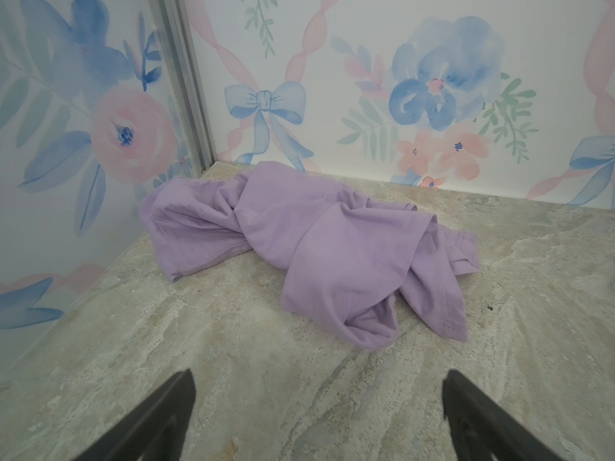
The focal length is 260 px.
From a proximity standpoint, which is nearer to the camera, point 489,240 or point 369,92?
point 489,240

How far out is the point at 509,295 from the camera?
0.27m

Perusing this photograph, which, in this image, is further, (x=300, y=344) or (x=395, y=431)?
(x=300, y=344)

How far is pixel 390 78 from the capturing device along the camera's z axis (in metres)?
0.39

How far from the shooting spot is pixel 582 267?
0.997 ft

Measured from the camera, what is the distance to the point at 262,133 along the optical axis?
18.96 inches

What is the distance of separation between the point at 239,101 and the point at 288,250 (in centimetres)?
31.4

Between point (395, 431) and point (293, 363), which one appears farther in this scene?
point (293, 363)

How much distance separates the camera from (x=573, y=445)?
0.575ft

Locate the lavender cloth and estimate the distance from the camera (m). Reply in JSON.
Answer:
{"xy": [314, 247], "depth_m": 0.244}

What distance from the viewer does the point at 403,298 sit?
269mm

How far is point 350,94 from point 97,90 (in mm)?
334

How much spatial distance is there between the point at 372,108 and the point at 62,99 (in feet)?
1.27

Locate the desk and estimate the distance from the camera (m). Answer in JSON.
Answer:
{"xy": [73, 359], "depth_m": 0.224}

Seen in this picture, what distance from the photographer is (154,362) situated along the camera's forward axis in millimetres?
222

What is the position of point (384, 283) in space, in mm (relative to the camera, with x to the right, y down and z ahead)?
(69, 45, 228)

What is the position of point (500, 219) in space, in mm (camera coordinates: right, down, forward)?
(286, -15, 370)

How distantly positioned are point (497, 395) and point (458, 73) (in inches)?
14.98

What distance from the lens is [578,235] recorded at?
34.7cm
